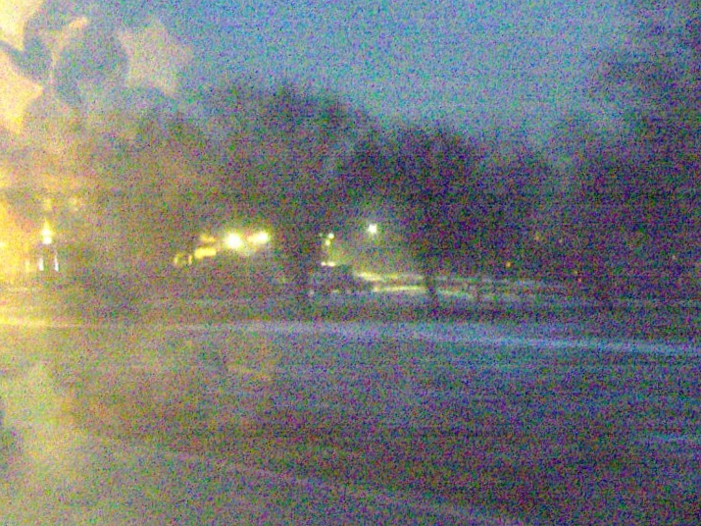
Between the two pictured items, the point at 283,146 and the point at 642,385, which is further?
the point at 283,146

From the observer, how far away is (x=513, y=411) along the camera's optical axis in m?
9.42

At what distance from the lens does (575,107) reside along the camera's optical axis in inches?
887

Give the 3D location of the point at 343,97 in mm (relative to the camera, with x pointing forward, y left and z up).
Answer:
(35277, 188, 5777)

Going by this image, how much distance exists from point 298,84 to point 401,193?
615 centimetres

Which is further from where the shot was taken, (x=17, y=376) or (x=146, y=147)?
(x=146, y=147)

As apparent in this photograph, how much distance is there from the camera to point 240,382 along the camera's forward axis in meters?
12.7

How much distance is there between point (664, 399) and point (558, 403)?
48.7 inches

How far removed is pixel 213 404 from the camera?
10976mm

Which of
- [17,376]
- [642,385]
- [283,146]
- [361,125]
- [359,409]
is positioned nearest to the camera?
[359,409]

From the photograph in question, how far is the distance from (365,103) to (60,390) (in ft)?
94.1

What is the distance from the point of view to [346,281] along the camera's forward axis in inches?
2906

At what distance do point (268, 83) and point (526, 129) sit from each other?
10382 millimetres

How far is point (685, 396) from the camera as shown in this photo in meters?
10.4

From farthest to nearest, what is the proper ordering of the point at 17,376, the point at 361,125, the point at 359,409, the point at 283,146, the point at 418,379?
1. the point at 361,125
2. the point at 283,146
3. the point at 17,376
4. the point at 418,379
5. the point at 359,409

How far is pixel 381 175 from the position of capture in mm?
38451

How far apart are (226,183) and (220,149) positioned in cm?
125

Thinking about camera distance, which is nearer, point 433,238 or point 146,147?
point 146,147

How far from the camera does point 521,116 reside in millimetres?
31240

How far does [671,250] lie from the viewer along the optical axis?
4435cm

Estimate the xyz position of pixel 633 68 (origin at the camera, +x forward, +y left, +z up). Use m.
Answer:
(20.16, -5.98, 3.99)

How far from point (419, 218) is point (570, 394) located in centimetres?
3641

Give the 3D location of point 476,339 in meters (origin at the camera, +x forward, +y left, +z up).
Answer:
(21.83, -2.86, -1.66)
